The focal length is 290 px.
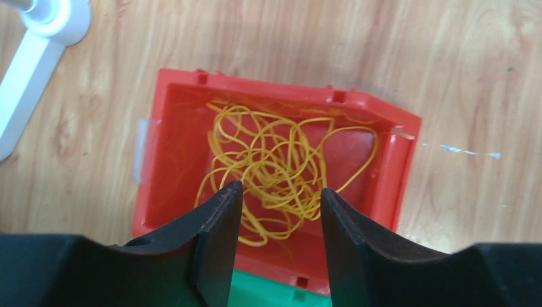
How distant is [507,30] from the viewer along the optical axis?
21.0 centimetres

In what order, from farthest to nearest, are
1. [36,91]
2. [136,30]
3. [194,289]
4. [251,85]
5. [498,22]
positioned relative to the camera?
[36,91]
[136,30]
[498,22]
[251,85]
[194,289]

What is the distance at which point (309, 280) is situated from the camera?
0.568ft

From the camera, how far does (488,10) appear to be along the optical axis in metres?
0.213

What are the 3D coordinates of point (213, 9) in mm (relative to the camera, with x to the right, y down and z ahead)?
(-54, -133, 273)

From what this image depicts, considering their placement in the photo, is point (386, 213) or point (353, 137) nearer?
point (386, 213)

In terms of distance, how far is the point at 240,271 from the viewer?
187mm

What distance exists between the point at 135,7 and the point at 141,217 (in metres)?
0.215

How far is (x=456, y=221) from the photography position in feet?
0.729

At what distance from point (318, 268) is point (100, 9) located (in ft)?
1.070

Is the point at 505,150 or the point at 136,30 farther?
the point at 136,30

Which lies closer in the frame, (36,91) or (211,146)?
(211,146)

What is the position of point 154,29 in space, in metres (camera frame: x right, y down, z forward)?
(-0.114, -0.122, 0.290)

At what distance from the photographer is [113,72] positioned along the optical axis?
0.303 meters

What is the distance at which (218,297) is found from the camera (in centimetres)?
10.2

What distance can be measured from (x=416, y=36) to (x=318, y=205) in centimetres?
15.5

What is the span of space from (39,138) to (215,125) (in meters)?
0.232

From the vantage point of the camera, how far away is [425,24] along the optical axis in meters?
0.225

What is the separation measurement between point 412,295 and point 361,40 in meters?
0.228

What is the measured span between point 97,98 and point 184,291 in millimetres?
305

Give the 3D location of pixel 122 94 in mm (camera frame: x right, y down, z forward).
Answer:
(-150, -60, 301)

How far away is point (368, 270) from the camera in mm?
65

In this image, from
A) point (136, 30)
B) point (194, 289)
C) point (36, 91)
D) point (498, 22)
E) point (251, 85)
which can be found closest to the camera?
point (194, 289)
